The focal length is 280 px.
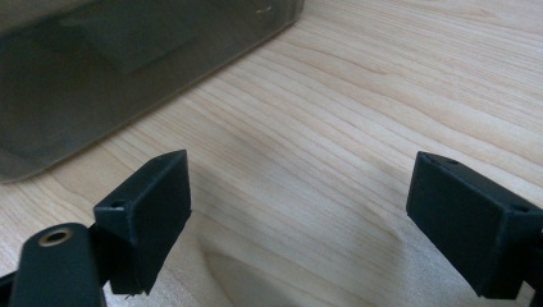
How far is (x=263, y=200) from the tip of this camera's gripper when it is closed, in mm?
18

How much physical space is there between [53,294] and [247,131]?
0.10m

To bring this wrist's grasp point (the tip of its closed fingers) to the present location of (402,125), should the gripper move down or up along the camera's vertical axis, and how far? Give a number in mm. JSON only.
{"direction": "up", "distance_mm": 20}

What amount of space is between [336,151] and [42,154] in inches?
4.87

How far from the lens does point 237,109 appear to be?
0.14 meters

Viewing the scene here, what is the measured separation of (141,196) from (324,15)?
171mm

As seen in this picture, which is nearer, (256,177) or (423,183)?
(423,183)

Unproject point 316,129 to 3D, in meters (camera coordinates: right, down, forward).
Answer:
(0.022, -0.011, 0.133)

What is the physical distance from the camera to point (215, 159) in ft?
0.41

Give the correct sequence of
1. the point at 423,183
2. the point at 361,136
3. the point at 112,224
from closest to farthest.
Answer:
1. the point at 112,224
2. the point at 423,183
3. the point at 361,136

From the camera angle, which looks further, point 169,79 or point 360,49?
point 360,49

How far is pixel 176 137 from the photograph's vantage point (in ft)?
0.43

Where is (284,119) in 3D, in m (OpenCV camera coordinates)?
(0.007, -0.016, 0.137)

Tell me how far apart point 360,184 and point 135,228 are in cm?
8.8

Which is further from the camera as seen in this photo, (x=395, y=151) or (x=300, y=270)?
(x=395, y=151)

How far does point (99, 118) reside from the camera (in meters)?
0.12

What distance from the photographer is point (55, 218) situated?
0.11m

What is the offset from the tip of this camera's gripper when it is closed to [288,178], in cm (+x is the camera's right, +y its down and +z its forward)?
(-0.1, 0.4, 0.7)

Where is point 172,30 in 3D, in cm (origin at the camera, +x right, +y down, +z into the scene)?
(-4.2, -5.3, 11.9)

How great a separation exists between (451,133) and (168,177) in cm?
12.7

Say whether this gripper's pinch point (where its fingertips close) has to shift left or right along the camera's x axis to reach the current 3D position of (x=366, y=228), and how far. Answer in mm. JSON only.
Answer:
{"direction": "right", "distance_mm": 28}

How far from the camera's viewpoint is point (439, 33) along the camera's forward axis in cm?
17.3

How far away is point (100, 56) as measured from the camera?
0.10 metres

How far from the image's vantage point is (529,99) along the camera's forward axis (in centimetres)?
14.3

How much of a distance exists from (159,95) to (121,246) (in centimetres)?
9.3

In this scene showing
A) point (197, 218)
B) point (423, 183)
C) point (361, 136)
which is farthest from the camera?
point (361, 136)

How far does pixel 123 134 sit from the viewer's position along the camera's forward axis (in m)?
0.13
